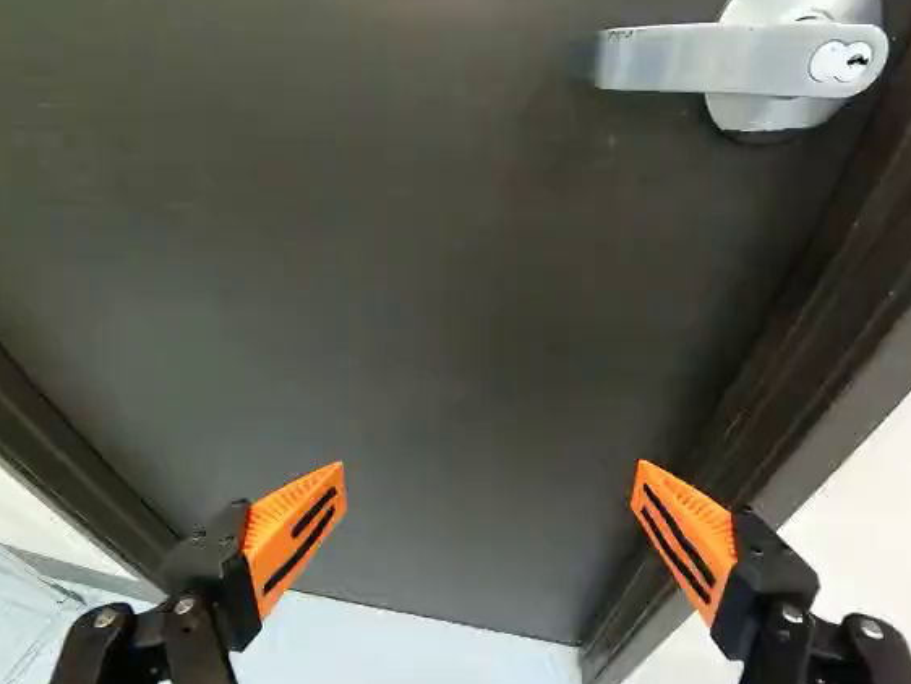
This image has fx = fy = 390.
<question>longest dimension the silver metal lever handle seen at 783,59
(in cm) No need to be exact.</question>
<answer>12</answer>
